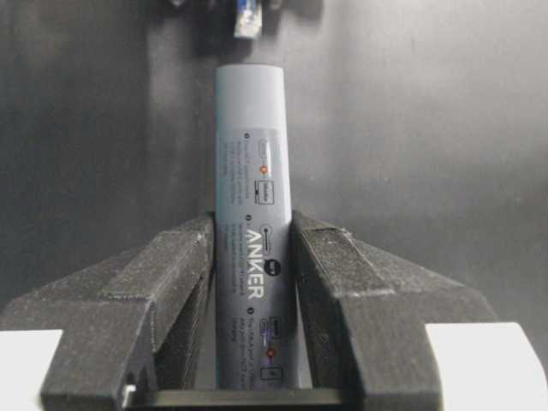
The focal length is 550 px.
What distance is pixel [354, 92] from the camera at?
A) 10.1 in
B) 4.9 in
A
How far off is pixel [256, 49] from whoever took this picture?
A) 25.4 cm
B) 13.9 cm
A
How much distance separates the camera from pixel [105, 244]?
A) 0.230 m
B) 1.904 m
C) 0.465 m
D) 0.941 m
A
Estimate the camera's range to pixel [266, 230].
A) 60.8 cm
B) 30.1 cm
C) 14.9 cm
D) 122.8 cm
C
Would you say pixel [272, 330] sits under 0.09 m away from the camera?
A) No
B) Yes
A
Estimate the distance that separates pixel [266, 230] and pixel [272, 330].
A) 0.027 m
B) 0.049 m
A
